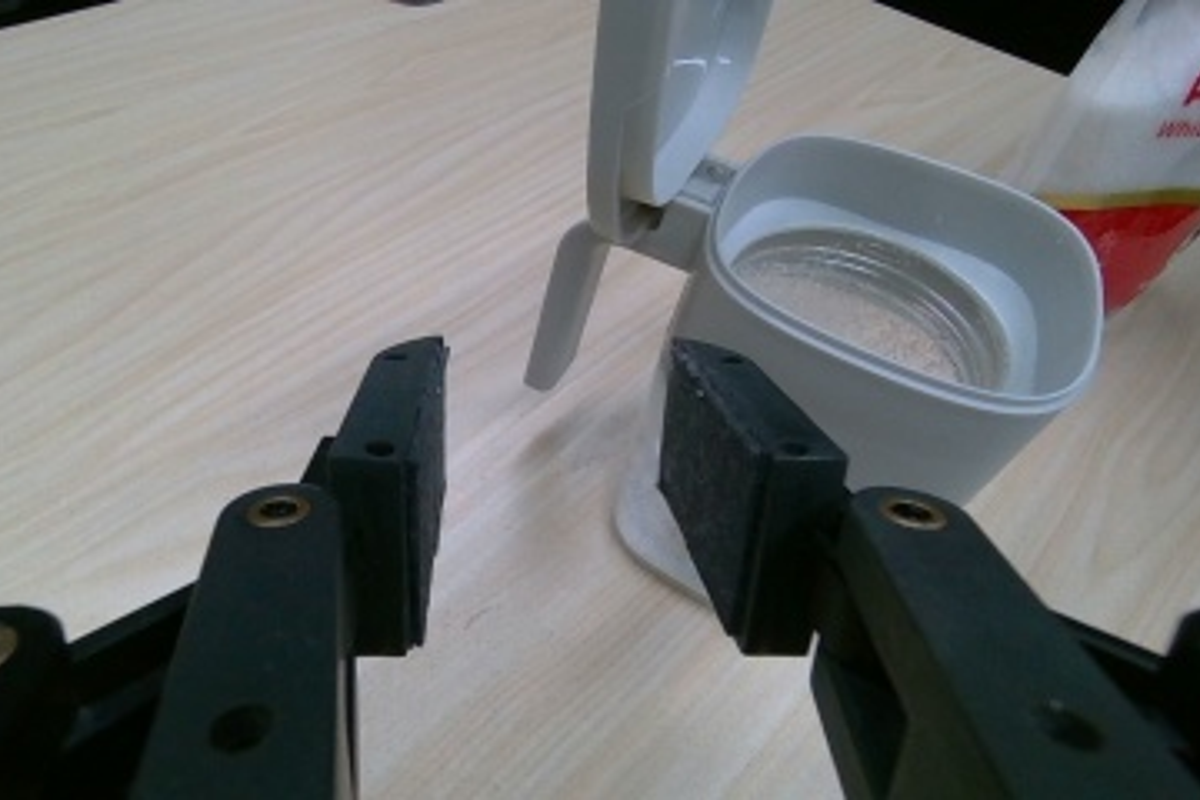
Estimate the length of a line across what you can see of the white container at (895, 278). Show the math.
True span ≈ 10.0 cm
Edge pixels: (590, 174), (1098, 337)
Span in pixels = sqrt((1098 - 590)^2 + (337 - 174)^2) = 534 px
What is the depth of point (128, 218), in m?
0.29
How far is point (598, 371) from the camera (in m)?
0.26
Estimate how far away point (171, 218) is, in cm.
29.7
